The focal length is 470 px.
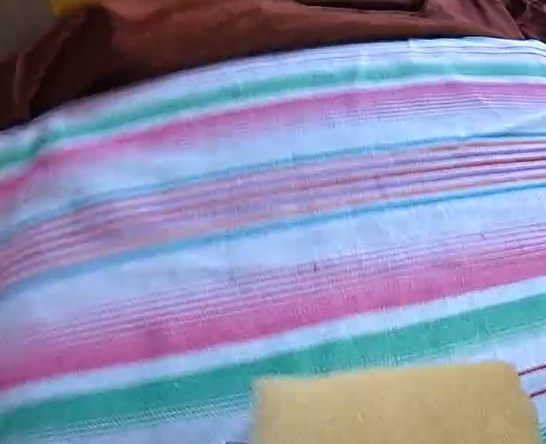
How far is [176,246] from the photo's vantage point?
0.531 ft

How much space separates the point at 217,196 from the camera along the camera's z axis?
0.175m

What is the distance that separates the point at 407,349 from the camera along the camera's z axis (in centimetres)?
13.0

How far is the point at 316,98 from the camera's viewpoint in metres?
0.207

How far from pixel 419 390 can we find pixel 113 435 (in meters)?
0.090

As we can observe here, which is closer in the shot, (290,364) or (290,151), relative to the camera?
(290,364)

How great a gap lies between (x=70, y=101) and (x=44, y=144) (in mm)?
36

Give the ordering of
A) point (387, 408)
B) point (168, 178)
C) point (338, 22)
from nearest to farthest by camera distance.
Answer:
point (387, 408) → point (168, 178) → point (338, 22)

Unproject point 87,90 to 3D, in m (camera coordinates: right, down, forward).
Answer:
(-0.101, -0.073, 0.232)

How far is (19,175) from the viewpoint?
202 millimetres

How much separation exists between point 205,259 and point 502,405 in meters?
0.105

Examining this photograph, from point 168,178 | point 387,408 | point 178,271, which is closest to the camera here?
point 387,408

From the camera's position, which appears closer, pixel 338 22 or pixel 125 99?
pixel 125 99

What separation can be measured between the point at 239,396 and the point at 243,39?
0.607 feet

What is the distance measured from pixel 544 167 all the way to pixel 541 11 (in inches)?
12.00

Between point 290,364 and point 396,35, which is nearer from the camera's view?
point 290,364

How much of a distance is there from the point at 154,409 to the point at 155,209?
0.075 metres

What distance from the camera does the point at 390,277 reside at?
14.6 cm

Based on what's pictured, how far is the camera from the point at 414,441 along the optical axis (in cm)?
8.2

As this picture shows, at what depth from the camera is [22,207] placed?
0.617ft

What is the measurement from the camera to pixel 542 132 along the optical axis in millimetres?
188

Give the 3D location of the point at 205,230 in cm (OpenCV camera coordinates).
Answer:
(-2.4, 0.2, 16.5)

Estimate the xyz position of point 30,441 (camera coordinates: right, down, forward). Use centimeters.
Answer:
(-8.1, 6.2, 12.4)
